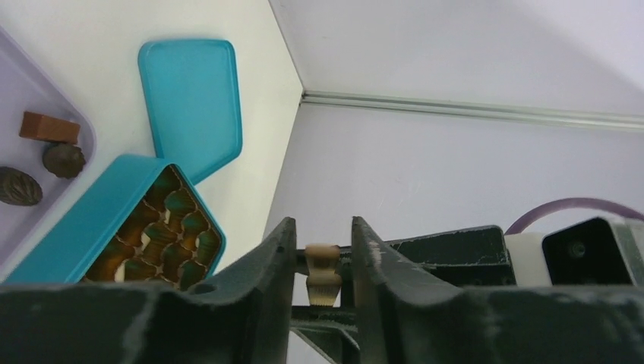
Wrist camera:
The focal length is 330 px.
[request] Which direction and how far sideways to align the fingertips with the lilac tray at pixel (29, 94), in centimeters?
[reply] About 23.0 cm to the left, I think.
